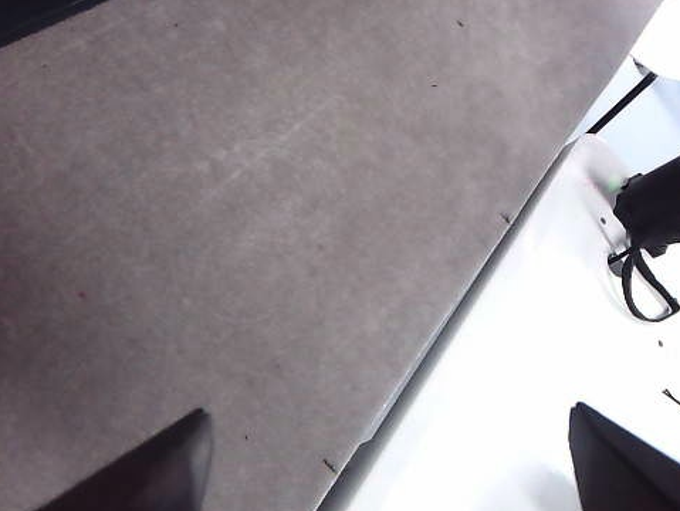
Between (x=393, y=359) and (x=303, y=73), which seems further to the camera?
(x=303, y=73)

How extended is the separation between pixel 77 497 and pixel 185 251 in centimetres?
23.5

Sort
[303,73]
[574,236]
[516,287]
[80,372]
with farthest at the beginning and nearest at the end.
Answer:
[574,236]
[516,287]
[303,73]
[80,372]

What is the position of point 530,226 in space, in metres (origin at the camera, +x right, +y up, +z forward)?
(0.136, 0.021, 0.453)

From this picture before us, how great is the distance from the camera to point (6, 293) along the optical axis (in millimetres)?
277

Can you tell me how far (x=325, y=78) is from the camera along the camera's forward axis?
0.405 m

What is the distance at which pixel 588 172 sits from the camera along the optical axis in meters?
0.511

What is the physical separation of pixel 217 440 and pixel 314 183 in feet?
0.498

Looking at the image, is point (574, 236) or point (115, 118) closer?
point (115, 118)

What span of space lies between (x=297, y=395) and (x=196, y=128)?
14.9 cm

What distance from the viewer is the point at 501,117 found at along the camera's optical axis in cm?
48.1

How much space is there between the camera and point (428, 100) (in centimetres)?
44.6

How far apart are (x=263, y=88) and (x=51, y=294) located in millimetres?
165

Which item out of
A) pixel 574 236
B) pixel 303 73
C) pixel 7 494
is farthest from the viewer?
pixel 574 236

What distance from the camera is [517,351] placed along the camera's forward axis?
406 millimetres

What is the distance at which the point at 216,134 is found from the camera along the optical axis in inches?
13.85

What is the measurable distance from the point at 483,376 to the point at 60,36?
291mm

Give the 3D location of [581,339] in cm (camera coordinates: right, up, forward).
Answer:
(16.9, -5.9, 44.0)

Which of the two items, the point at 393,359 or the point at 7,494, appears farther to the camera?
the point at 393,359

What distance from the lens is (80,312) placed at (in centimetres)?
28.8

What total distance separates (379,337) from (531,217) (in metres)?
0.170

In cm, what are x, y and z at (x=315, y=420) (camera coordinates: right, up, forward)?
(-1.2, -8.3, 32.3)

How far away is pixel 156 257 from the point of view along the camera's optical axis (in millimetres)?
312
